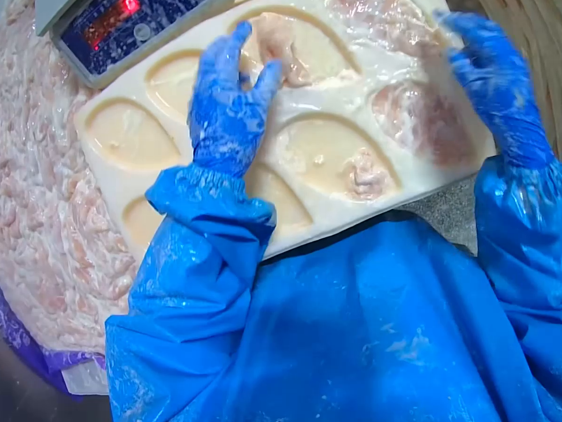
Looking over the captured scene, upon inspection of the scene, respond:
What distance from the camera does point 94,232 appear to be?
0.373 metres

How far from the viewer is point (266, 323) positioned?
0.890ft

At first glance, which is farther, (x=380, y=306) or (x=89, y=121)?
(x=89, y=121)

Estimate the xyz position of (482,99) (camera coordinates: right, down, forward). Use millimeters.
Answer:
(164, -98, 186)

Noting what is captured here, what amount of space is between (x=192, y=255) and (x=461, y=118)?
323mm

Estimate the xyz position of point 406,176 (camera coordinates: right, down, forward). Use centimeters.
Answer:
(14.2, -4.1, 30.7)

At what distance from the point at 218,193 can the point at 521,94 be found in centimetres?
26.2

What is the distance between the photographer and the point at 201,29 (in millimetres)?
280

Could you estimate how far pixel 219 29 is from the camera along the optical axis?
27.7 centimetres

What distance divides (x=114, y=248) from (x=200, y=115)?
259 mm

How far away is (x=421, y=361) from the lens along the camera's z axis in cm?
16.3

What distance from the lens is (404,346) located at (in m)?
0.175

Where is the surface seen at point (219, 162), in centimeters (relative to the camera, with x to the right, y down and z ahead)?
(-5.0, -3.9, 22.6)

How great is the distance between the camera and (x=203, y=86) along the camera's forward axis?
0.221 m

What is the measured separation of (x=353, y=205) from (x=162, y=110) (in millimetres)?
253

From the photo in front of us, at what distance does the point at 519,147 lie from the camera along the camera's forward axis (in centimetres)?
17.5

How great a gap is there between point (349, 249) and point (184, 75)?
0.961 ft

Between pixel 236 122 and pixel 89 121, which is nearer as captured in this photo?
pixel 236 122

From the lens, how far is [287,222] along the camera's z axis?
34.3cm

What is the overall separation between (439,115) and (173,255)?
0.309m
